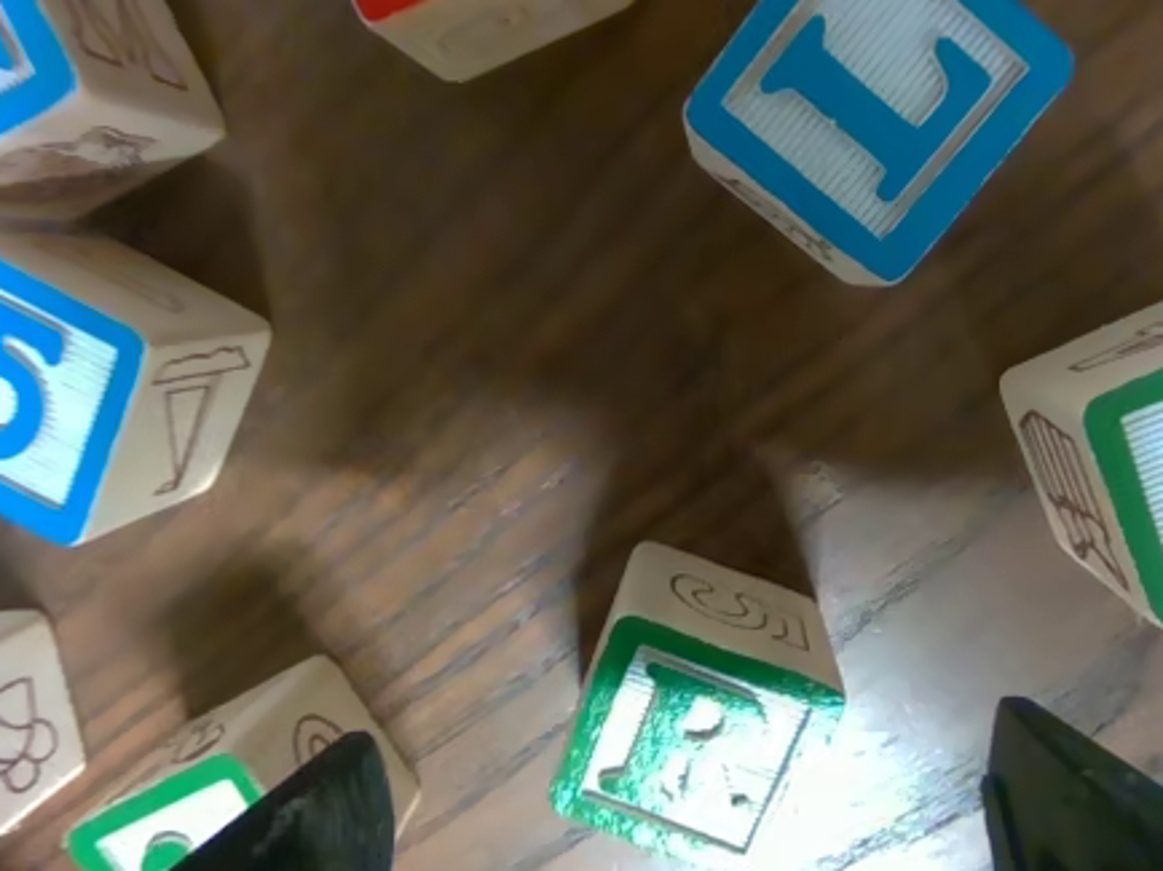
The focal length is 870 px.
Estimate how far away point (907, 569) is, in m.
0.132
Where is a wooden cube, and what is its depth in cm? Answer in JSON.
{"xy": [866, 105], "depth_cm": 9.0}
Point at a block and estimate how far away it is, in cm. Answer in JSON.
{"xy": [68, 365], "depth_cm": 10.2}
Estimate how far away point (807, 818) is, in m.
0.142
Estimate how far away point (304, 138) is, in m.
0.124
